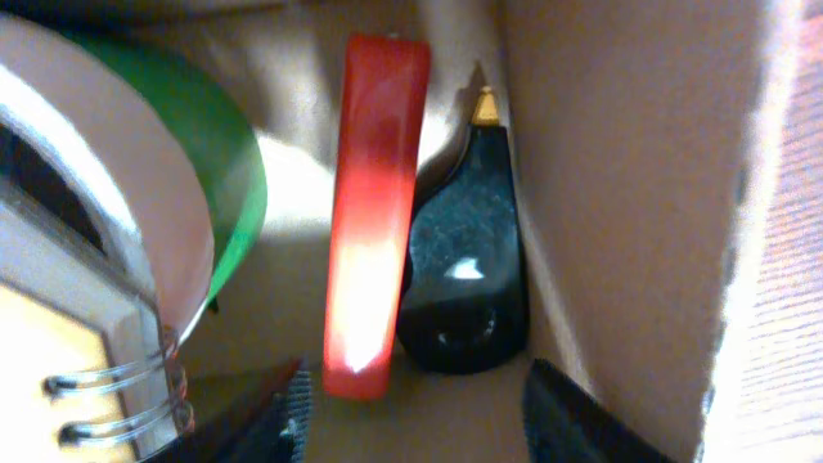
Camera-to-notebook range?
0.065 meters
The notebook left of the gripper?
yep
